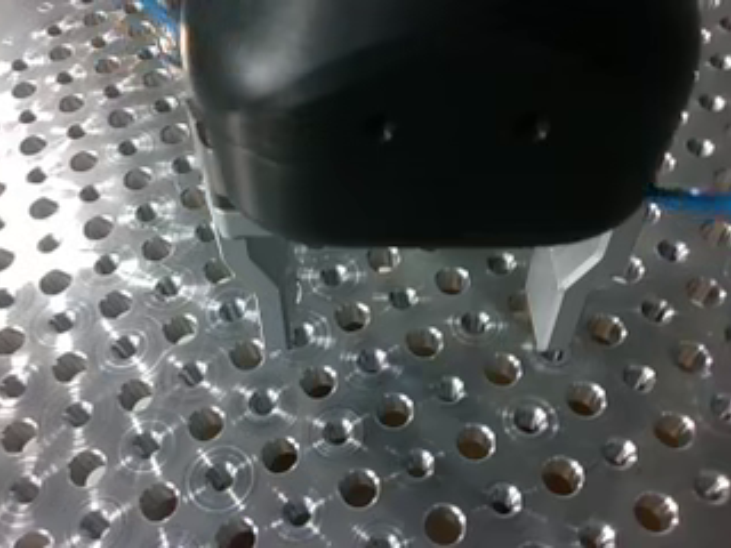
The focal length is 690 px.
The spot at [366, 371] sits 6.7 inches from the camera.
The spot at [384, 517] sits 5.9 inches from the camera.
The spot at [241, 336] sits 7.0 inches from the camera.
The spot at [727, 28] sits 9.2 inches from the camera.
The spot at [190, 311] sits 7.2 inches from the camera.
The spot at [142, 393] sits 6.8 inches from the camera.
